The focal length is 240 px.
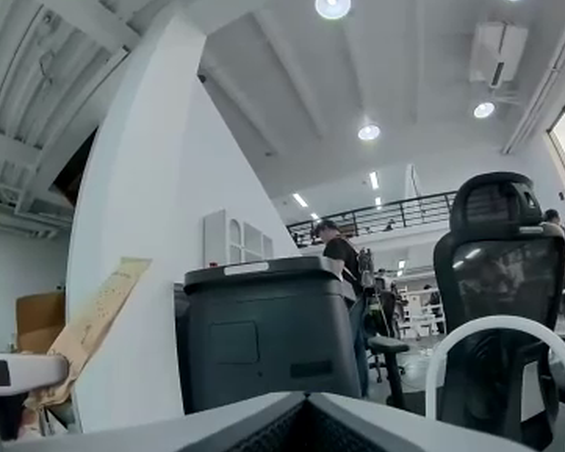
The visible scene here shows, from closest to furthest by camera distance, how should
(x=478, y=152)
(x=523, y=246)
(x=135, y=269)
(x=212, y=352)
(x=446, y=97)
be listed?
(x=135, y=269)
(x=523, y=246)
(x=212, y=352)
(x=446, y=97)
(x=478, y=152)

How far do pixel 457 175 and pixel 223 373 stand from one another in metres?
6.328

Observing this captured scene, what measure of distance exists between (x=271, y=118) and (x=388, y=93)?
8.464 feet

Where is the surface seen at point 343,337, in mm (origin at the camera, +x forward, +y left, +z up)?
(625, -177, -323)

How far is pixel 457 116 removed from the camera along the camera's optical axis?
451.5 centimetres

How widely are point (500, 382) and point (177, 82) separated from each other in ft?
4.956

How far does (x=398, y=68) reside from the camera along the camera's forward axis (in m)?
4.003

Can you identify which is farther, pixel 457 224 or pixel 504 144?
pixel 504 144

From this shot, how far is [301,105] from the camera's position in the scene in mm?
5124

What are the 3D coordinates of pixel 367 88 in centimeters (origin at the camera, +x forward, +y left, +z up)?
(456.0, -164.0, 290.7)

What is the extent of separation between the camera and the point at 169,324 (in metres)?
0.629

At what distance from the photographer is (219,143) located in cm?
286.0

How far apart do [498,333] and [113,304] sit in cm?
76.8

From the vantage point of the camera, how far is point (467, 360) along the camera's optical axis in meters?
0.425

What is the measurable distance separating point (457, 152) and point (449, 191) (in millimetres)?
1004

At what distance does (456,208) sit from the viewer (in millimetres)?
549

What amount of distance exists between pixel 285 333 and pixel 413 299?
5340 mm

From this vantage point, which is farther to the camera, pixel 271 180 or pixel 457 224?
pixel 271 180

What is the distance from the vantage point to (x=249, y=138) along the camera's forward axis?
19.032 feet

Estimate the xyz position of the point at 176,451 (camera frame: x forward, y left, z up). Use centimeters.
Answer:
(4.8, 3.4, -6.4)

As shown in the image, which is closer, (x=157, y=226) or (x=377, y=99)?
(x=157, y=226)

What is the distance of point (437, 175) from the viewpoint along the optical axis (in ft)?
16.800

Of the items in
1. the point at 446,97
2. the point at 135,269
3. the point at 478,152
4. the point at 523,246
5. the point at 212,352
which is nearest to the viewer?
the point at 135,269
